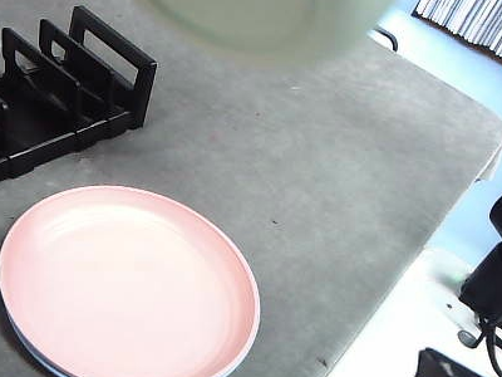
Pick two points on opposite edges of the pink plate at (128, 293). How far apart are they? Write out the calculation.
Actual span ≈ 20.1 cm
Opposite edges: (0, 257), (258, 325)
Apparent span = √((258 - 0)² + (325 - 257)²) = 267 px
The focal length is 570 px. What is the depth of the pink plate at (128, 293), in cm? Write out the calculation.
Distance from the camera = focal length × actual span / apparent span = 570 × 20.1 / 267 = 42.9 cm
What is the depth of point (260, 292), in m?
0.51
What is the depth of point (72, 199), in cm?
48.4
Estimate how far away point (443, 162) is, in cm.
76.2
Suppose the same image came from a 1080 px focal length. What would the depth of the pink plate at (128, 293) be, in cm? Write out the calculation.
Distance from the camera = focal length × actual span / apparent span = 1080 × 20.1 / 267 = 81.3 cm
